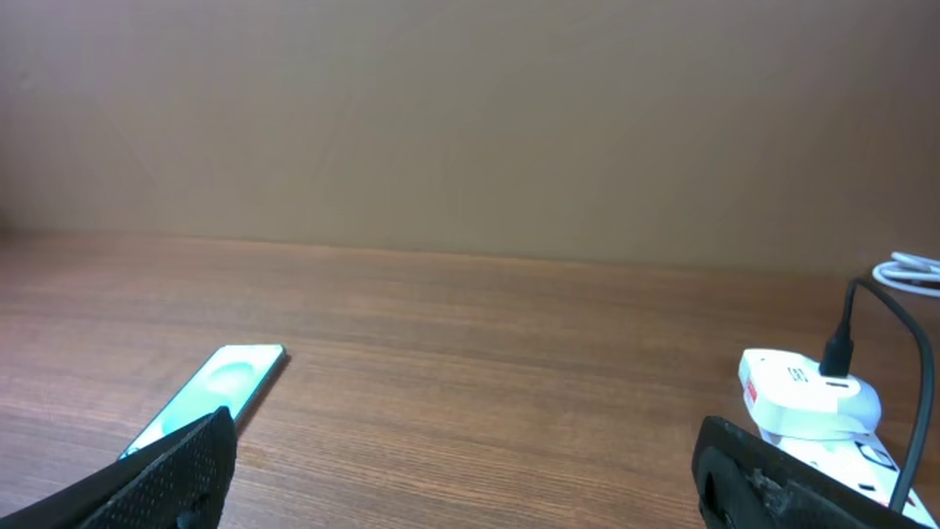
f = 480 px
Question: To approach the white adapter at (811, 406) from its side facing away from the gripper, should you come in from the right or left, in the camera's view?
Answer: right

Question: Looking from the camera, where would a wedge on the white adapter at (811, 406) stop it from drifting sideways into the phone at (232, 376), left or right?
Answer: left

